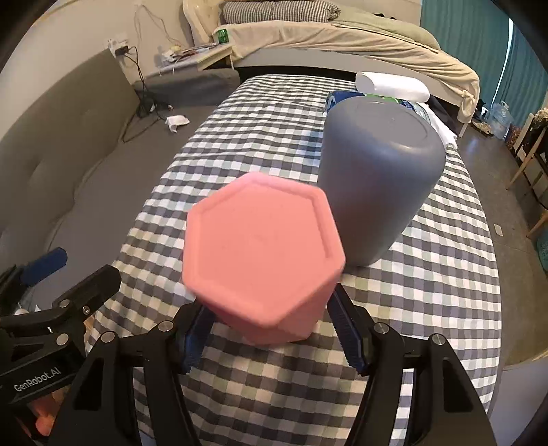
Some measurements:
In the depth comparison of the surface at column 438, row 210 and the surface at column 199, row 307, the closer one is the surface at column 199, row 307.
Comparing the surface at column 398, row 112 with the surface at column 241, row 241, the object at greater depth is the surface at column 398, row 112.
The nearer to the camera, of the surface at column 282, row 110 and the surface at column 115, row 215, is the surface at column 282, row 110.
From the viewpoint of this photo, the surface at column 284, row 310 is 4.9 cm away.
